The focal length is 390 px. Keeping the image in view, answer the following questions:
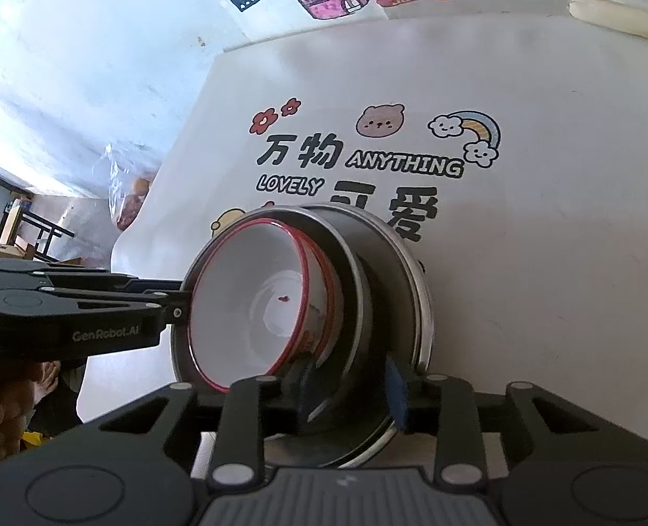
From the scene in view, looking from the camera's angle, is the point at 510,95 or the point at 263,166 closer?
the point at 510,95

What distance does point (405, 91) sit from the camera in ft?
0.930

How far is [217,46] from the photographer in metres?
0.460

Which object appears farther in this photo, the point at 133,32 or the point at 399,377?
the point at 133,32

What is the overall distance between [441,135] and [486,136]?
33mm

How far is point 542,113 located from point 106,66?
71.4 centimetres

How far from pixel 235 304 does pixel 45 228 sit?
2.678 m

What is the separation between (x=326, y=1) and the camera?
335 mm

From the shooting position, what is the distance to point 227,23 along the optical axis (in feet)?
1.337

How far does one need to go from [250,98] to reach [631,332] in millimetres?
394

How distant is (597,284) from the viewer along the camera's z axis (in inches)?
6.72

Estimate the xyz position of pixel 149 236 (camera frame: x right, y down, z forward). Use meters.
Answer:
(-0.190, -0.028, 0.391)

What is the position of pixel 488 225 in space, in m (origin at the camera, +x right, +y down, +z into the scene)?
(0.097, -0.023, 0.216)

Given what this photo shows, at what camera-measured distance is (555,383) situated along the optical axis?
0.166m

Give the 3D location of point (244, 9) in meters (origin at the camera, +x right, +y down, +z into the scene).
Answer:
(-0.097, -0.295, 0.376)

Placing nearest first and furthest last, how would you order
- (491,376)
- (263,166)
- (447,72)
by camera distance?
(491,376), (447,72), (263,166)

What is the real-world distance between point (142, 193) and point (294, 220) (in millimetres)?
1141

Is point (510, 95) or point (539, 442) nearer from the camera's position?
point (539, 442)

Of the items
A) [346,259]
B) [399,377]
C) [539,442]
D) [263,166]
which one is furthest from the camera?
[263,166]

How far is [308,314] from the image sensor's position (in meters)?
0.144

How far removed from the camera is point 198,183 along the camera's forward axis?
14.81 inches

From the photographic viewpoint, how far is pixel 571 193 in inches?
7.63

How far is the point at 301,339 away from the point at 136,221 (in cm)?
35.7
